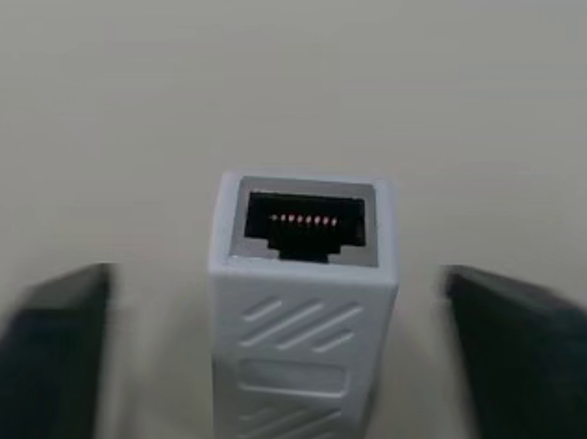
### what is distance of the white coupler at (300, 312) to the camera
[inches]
3.5 in

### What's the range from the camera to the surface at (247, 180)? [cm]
9.8 cm

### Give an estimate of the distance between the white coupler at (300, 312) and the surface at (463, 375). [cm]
2.9 cm

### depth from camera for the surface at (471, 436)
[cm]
10.7 cm

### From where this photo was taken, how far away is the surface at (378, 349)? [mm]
92 mm

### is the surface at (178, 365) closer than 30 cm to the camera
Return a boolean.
true

